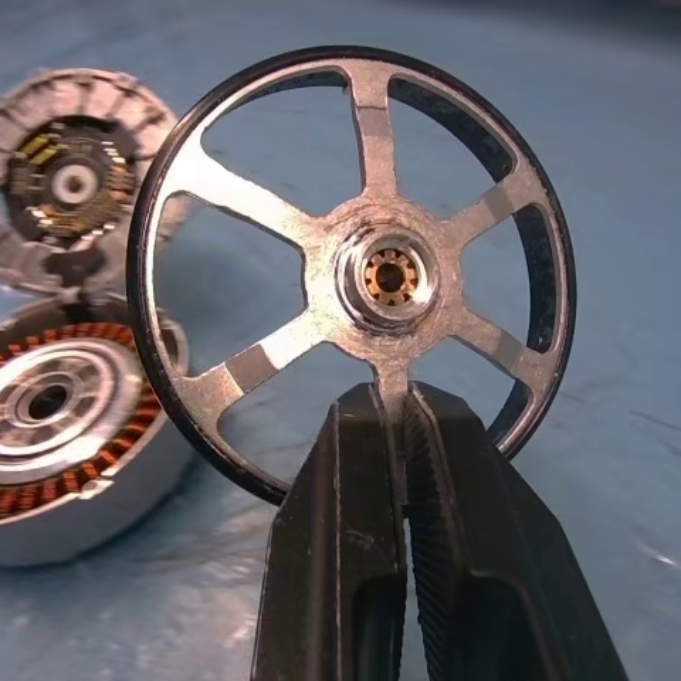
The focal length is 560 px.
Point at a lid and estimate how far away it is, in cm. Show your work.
Position in the image: (51, 166)
Opposite edges: (14, 287), (89, 69)
Span in pixels = sqrt((89 - 14)**2 + (287 - 69)**2) = 231 px
Physical span ~ 9.0 cm
Distance from the camera = focal length * physical span / span in pixels = 560 * 9.0 / 231 = 21.8 cm
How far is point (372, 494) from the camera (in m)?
0.07
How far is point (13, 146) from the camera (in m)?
0.22
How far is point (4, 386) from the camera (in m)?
0.19
